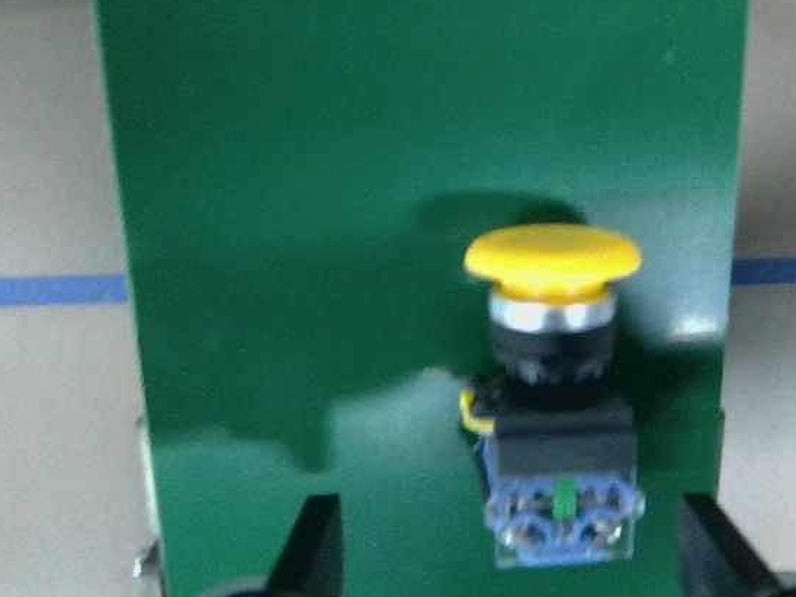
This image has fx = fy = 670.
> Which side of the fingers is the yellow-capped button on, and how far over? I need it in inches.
right by 0.3 inches
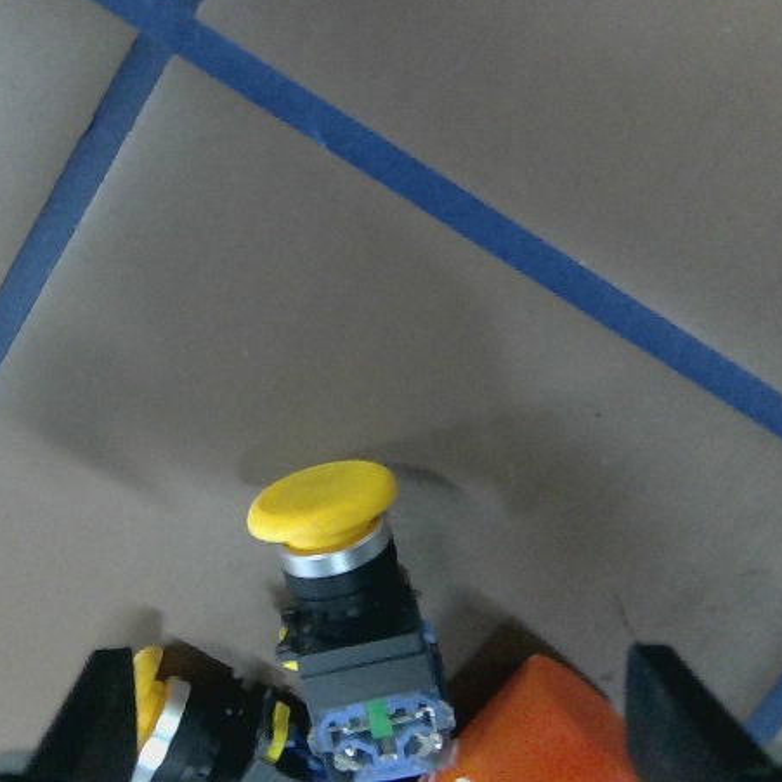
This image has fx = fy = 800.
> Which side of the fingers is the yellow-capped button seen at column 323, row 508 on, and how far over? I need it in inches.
left by 0.5 inches
